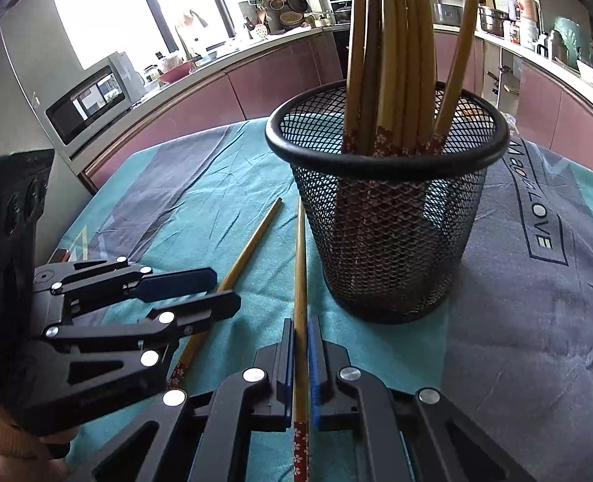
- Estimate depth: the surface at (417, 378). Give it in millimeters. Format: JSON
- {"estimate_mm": 97}
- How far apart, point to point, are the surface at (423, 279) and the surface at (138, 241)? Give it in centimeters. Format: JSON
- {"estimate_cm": 25.5}
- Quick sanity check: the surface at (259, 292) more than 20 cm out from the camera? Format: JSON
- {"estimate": false}
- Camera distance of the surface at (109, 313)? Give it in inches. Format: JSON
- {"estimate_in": 6.9}
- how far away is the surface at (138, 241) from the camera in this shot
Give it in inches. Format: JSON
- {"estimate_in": 9.0}
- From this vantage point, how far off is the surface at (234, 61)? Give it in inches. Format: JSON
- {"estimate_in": 36.0}
